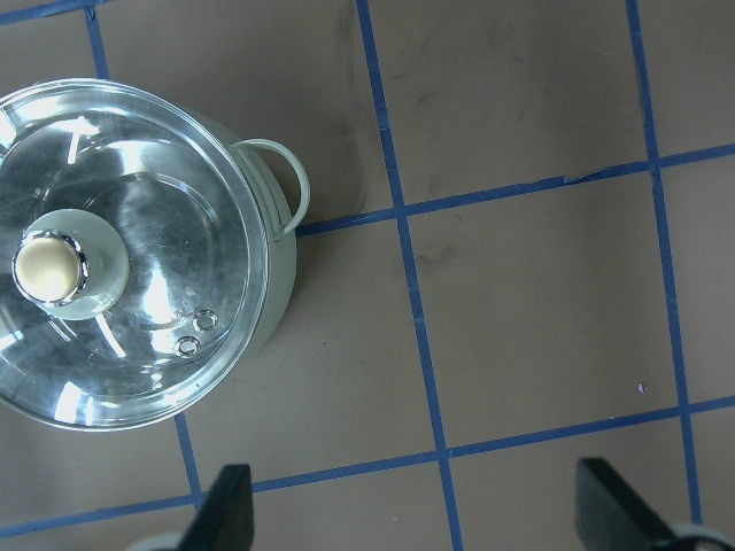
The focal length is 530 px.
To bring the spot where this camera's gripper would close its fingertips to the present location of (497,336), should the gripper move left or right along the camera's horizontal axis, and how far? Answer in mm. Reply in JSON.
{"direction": "right", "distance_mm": 106}

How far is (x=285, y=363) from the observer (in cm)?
50.5

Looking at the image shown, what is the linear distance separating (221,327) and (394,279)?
0.171 meters

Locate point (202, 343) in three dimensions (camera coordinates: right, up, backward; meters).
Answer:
(-0.126, -0.053, -0.391)

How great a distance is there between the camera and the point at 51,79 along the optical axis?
47.8 centimetres

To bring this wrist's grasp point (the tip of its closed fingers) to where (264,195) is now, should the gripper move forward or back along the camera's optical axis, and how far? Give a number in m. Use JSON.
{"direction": "forward", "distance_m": 0.218}

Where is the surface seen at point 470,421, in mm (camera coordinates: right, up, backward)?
(92, -144, -511)

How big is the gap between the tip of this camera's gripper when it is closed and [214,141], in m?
0.273

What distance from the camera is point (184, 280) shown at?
0.399 m

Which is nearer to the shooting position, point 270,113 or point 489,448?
point 270,113

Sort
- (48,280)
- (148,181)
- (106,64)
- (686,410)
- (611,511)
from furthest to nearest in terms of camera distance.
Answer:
(686,410) > (106,64) > (148,181) > (48,280) > (611,511)

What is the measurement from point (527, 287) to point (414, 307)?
108 millimetres

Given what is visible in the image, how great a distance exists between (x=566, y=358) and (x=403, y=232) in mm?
196

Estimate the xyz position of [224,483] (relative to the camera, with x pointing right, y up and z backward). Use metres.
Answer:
(-0.037, -0.053, -0.132)

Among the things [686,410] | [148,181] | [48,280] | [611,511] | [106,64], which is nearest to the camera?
[611,511]

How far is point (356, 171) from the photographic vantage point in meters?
0.486

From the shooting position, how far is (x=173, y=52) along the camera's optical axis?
0.475 m

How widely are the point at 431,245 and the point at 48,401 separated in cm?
32.9

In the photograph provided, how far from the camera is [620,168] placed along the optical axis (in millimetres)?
485

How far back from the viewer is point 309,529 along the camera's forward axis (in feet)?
1.717

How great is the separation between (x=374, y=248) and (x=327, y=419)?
17.1 centimetres

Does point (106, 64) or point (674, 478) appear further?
point (674, 478)

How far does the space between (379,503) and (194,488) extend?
18.1 cm

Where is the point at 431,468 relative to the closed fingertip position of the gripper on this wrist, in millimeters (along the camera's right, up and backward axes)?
(44, -132, -356)

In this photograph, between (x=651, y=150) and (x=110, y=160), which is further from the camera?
(x=651, y=150)

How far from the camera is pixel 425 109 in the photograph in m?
0.480

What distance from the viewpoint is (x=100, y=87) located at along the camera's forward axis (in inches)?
13.92
